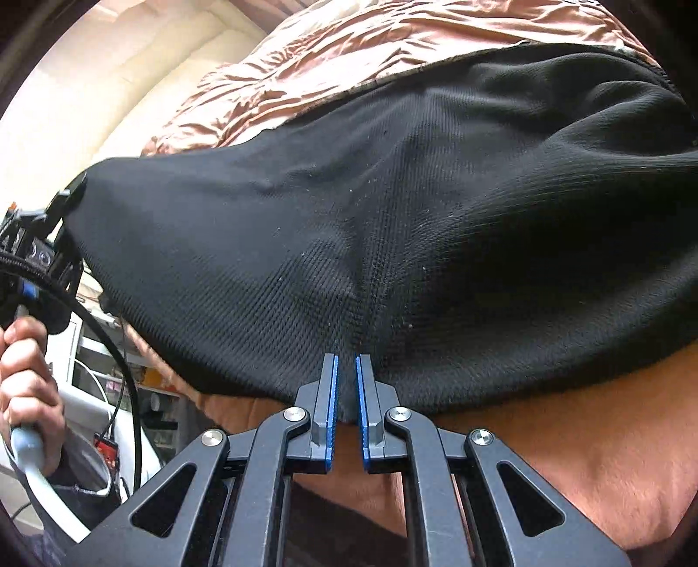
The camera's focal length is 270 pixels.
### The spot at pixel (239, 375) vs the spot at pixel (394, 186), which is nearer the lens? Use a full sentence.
Between the spot at pixel (394, 186) and the spot at pixel (239, 375), the nearer to the camera turns out to be the spot at pixel (239, 375).

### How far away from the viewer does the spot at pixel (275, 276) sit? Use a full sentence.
The spot at pixel (275, 276) lies at roughly 5.6 in from the camera.

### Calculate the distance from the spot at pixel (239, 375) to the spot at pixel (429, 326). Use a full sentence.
The real-world distance between the spot at pixel (239, 375) and the spot at pixel (429, 326) is approximately 3.7 in.

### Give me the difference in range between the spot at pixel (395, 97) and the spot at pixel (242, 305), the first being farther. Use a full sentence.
The distance from the camera to the spot at pixel (395, 97) exceeds that to the spot at pixel (242, 305) by 1.8 in.

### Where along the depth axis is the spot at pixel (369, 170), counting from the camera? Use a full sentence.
The spot at pixel (369, 170) is at a depth of 6.2 in.

